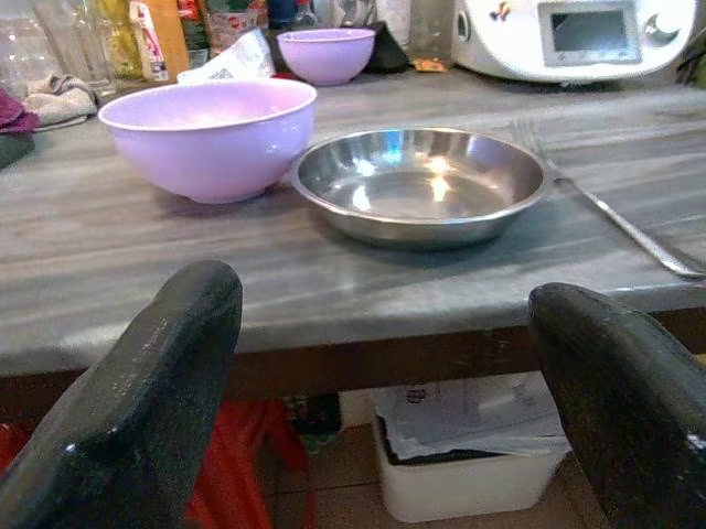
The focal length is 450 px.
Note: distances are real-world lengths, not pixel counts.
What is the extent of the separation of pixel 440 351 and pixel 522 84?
499mm

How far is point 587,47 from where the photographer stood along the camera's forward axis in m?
0.537

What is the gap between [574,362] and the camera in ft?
0.270

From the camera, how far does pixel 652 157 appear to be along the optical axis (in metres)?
0.364

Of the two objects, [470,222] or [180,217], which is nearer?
[470,222]

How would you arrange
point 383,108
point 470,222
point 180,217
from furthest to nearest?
point 383,108 > point 180,217 > point 470,222

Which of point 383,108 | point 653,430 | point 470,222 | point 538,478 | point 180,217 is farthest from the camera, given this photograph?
point 538,478

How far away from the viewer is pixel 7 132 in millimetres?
405

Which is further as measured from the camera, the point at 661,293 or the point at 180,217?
the point at 180,217

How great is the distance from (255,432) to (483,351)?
15.80 inches

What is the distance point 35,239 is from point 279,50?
18.98 inches

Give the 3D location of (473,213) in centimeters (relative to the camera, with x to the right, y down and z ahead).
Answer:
(7.4, -3.2, 28.1)

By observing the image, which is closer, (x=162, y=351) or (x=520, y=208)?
(x=162, y=351)

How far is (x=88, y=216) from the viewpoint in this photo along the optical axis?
310 mm

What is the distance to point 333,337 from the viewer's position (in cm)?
21.7

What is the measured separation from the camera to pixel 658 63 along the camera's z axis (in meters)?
0.536

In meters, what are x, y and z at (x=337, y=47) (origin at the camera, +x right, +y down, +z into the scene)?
(-0.025, -0.286, 0.587)

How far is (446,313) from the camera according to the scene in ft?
0.710

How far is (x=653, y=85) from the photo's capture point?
1.869 feet

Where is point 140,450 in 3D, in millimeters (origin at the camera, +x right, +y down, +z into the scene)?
(-28, 24, 59)

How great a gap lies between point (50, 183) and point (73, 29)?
372 millimetres

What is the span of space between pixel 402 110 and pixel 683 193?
29.5 cm

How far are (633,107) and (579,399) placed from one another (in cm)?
52.3
